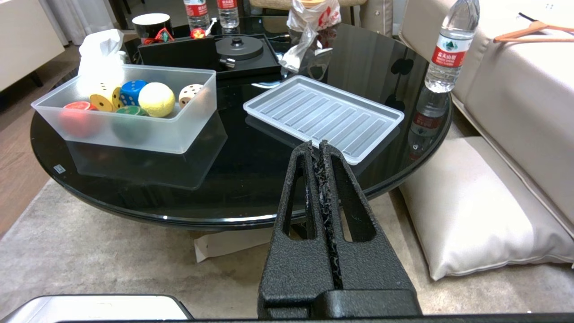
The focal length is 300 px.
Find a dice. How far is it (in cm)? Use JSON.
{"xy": [132, 86], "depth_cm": 55.3}
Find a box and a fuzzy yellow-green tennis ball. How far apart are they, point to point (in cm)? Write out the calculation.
Box: at (164, 135), depth ~ 45.4 cm
Fuzzy yellow-green tennis ball: at (156, 99), depth ~ 52.6 cm
Offset across the image ~ 8.4 cm
Depth offset = 52.6 - 45.4 = 7.2 cm
Straight-line distance = sqrt(offset across the image**2 + depth offset**2) = sqrt(8.4**2 + 7.2**2) = 11.1 cm
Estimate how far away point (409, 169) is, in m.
0.468
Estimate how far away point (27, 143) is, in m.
1.180
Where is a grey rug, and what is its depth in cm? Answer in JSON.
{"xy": [76, 250], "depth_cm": 81.4}
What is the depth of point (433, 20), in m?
1.230
